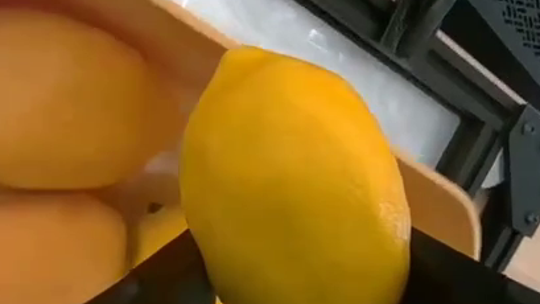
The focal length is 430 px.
Determine the additional camera distance of the surface at (164, 113) over the surface at (148, 274). A rough figure will do.
8 centimeters
Determine the additional camera distance of the surface at (38, 115) over the surface at (469, 268). A rough figure will do.
5 centimeters
Determine the additional camera distance of the surface at (473, 245) over the surface at (259, 192). A rough figure will do.
9 centimeters
